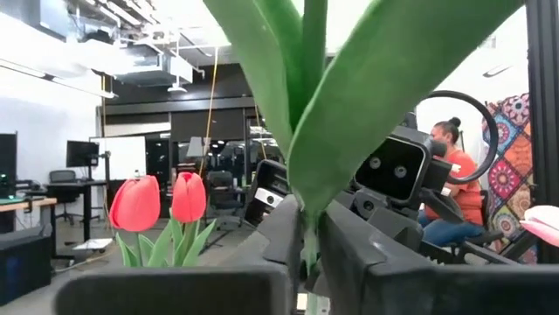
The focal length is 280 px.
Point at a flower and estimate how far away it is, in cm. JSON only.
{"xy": [136, 204], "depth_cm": 21.5}
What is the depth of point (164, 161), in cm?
478.3
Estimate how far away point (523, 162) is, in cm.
250.7
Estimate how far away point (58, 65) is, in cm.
380.5
